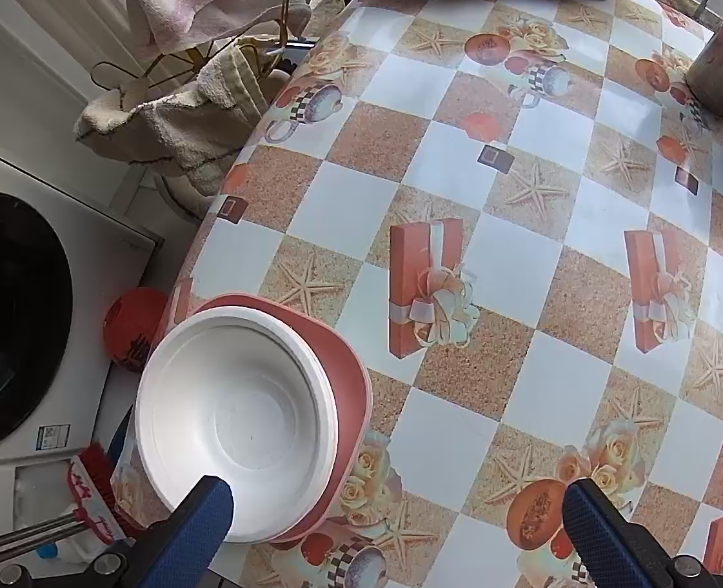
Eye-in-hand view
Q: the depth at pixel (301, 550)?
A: 21.9 centimeters
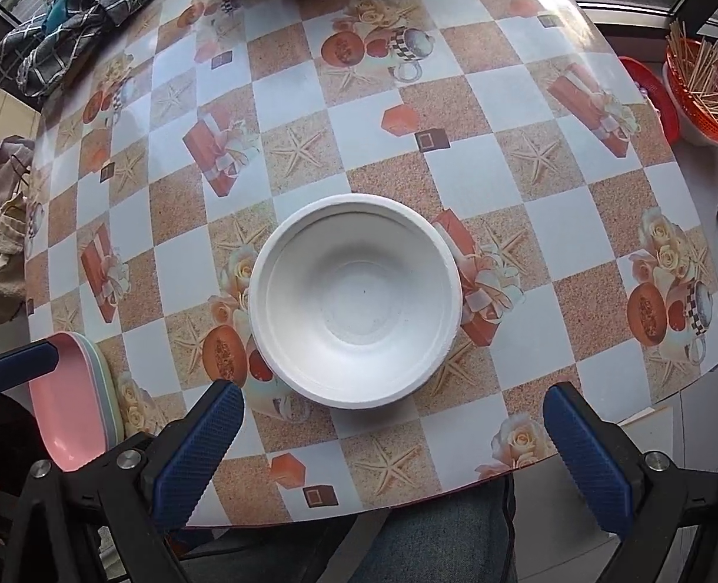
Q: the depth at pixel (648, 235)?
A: 22.1 centimeters
